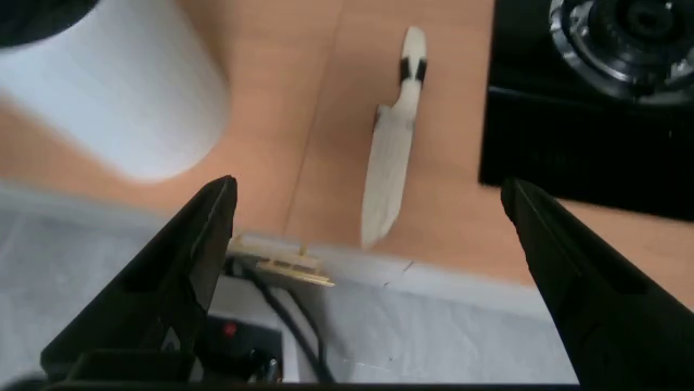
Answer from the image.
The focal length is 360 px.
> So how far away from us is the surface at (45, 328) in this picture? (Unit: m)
1.120
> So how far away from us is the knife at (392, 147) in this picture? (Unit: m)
0.397
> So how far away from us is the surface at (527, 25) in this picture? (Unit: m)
0.449
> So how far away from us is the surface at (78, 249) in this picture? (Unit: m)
1.178
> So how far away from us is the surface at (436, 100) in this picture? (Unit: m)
0.420
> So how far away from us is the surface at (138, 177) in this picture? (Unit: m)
0.372
